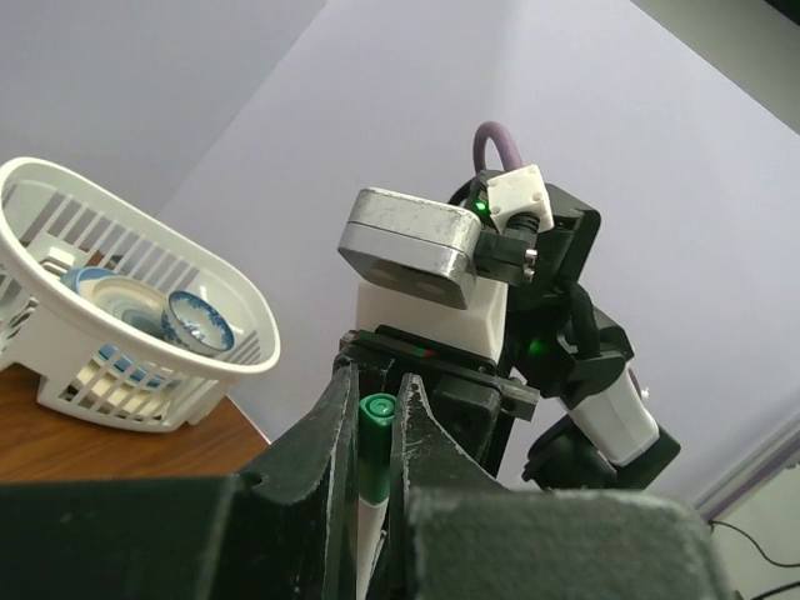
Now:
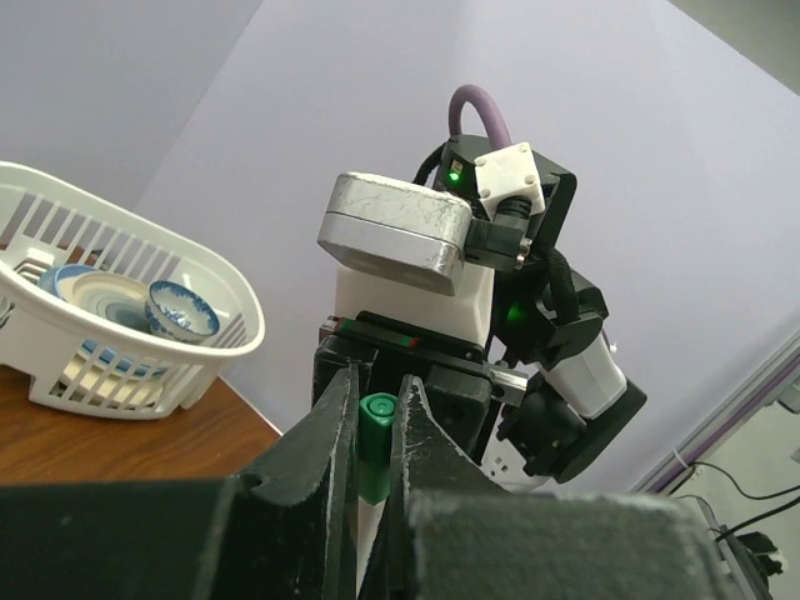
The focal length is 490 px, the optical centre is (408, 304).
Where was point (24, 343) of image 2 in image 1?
[41, 342]
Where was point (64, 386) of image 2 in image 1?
[75, 391]
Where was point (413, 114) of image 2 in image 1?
[446, 147]
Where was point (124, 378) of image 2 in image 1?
[136, 387]
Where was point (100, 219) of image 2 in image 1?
[125, 224]
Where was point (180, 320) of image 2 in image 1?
[195, 333]
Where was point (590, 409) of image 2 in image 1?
[619, 455]
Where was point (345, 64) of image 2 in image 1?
[383, 93]
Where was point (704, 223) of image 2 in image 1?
[733, 276]
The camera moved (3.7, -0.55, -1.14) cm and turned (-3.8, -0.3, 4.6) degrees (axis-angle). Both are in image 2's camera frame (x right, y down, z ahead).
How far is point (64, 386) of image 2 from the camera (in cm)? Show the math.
Match in image 1: (75, 391)
Lens distortion: small
With the camera's turn undone = (75, 391) rotated by (3.8, 0.3, -4.6) degrees = (89, 383)
Disparity in x = 89 - 64 = 25 px
Pixels from centre = 89 - 408 = -319 px
Depth = (focal length × move right - pixels from centre × move ahead) / disparity = (490 × 3.7 - (-319) × (-1.14)) / 25 = (1813 - 363.66) / 25 = 1449.34 / 25 = 58.0 cm
